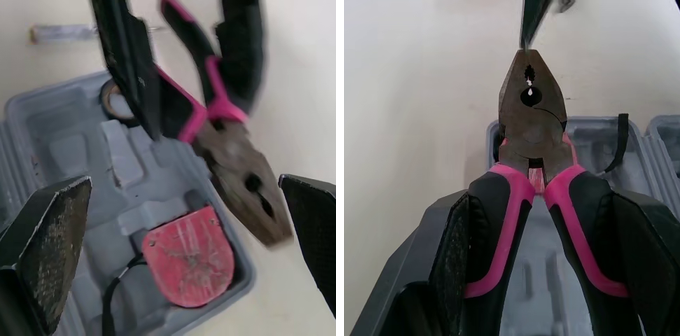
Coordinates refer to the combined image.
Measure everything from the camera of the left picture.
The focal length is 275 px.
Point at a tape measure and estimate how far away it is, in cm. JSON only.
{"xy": [190, 255], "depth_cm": 18.5}
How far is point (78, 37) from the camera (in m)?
0.261
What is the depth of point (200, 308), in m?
0.178
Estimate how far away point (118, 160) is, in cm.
20.9
